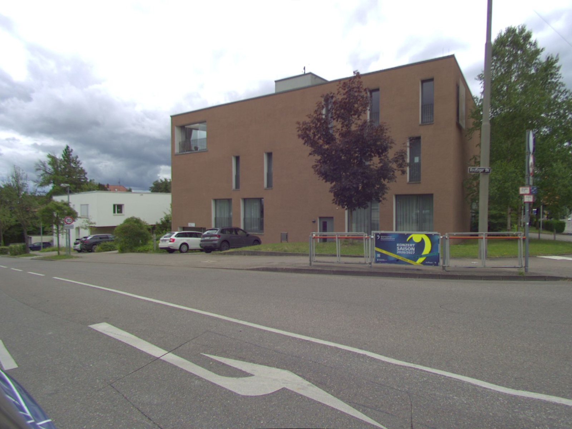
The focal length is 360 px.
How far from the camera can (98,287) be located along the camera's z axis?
10.0 m

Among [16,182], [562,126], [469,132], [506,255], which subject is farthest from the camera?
[16,182]

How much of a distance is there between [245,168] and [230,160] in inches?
67.9

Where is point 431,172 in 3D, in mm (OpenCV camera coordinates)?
(8072, -2249, 19515)

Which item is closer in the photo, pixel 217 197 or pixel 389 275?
pixel 389 275

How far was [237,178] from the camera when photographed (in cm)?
2805

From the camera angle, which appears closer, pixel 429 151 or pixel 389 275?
pixel 389 275

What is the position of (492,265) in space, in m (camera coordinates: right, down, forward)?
(5.55, 1.34, 9.43)

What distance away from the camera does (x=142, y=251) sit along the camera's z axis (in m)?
29.8

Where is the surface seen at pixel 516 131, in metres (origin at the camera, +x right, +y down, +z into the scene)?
(12.14, -4.24, 18.37)

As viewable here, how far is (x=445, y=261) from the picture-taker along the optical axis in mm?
9705

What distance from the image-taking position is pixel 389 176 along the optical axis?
16685 mm

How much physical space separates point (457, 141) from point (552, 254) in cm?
900

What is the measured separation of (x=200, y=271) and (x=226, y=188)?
15399mm

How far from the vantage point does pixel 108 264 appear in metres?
20.3

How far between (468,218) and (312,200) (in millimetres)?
10865

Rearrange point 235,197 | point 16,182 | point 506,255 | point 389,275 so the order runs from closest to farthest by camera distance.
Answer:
point 389,275
point 506,255
point 235,197
point 16,182

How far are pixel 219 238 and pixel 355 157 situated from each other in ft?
31.0

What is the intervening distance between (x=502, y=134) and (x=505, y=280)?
1326 cm

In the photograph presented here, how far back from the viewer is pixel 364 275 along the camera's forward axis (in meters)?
10.1

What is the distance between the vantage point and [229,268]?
44.7 feet

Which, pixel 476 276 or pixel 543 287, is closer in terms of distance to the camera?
pixel 543 287

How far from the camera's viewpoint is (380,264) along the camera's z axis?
1046 cm
